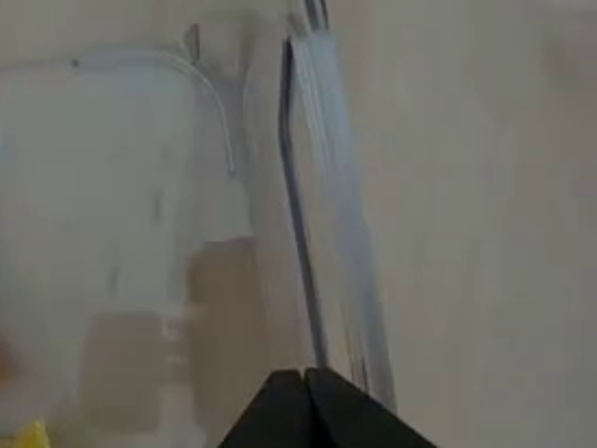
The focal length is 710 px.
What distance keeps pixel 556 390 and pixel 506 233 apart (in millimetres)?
46

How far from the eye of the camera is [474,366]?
20.0cm

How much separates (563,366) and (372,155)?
0.261 ft

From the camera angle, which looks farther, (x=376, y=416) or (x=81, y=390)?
(x=81, y=390)

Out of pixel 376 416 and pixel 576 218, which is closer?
pixel 376 416

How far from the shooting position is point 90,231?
7.74 inches

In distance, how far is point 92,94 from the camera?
200mm

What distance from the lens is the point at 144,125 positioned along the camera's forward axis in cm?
20.0

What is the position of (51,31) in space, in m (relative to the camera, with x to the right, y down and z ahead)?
(-0.071, -0.055, 0.201)

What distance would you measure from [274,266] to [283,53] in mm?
60

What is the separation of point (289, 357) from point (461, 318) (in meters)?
0.049

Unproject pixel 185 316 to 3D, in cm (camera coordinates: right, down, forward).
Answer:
(-3.2, 2.6, 19.6)

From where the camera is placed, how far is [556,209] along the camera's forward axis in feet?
0.673

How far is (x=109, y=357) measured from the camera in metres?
0.194

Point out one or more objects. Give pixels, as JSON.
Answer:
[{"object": "clear bin", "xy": [294, 212]}]

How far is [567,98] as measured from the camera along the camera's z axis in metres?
0.208

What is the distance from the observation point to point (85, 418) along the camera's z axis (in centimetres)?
19.2
